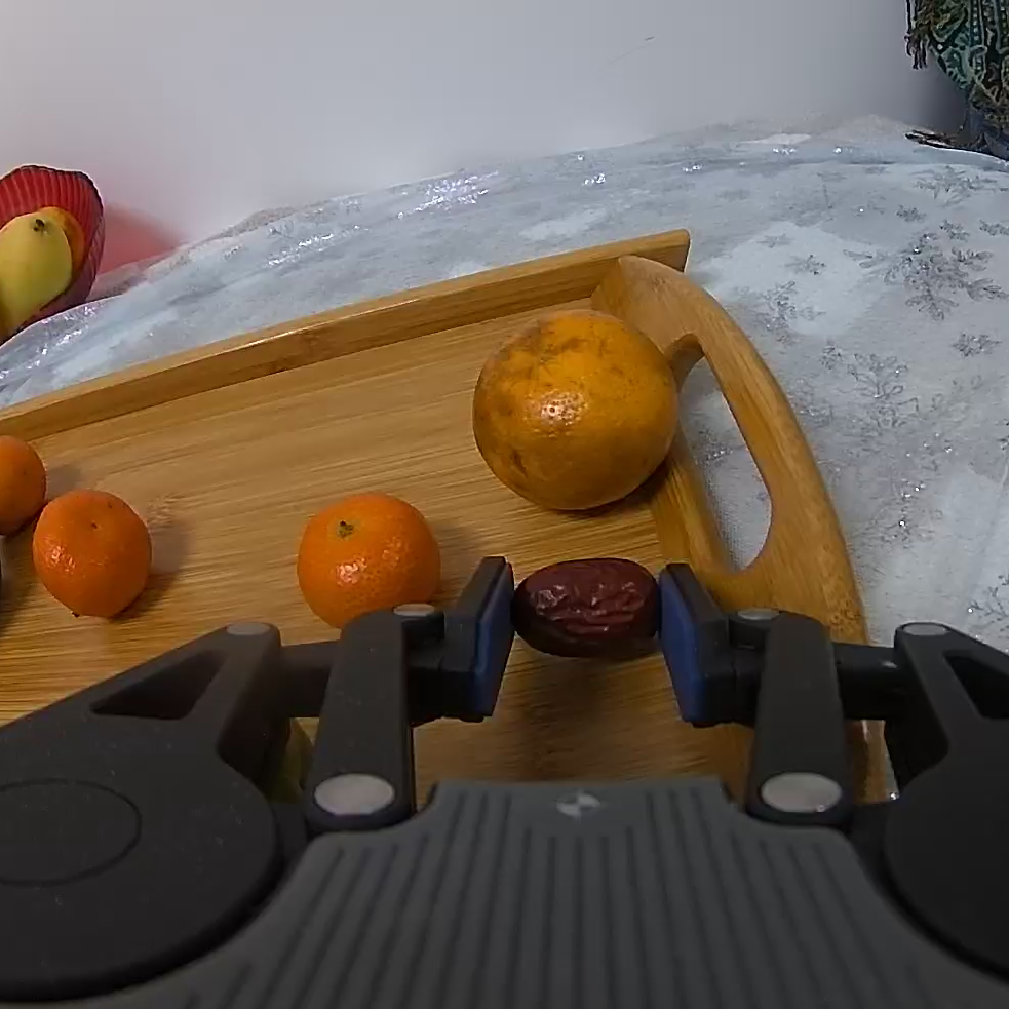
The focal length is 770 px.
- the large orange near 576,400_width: 0.050 metres.
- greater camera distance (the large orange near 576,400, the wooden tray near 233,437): The wooden tray.
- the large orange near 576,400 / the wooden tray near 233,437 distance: 0.154 metres.
